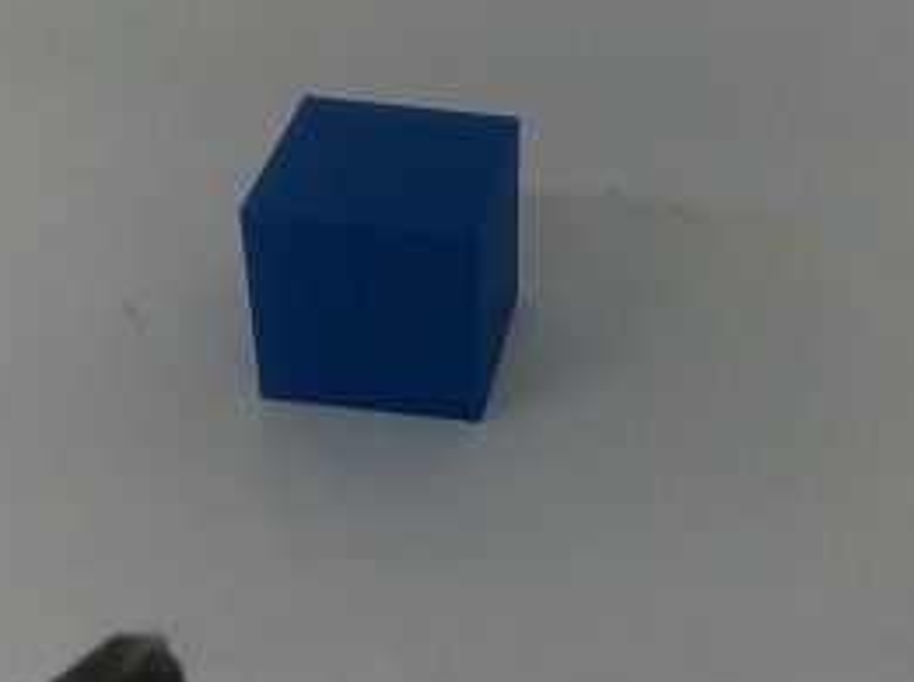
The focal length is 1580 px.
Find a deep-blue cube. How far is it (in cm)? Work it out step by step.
Position in the image: (383, 197)
Edges: (363, 409), (394, 106)
Size in the image = √((394 - 363)² + (409 - 106)²) = 305 px
Physical size ≈ 7.2 cm
Distance from the camera = focal length · physical size / size in the image = 1580 · 7.2 / 305 = 37.3 cm
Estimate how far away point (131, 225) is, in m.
0.419
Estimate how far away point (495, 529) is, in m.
0.339
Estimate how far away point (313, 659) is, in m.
0.308
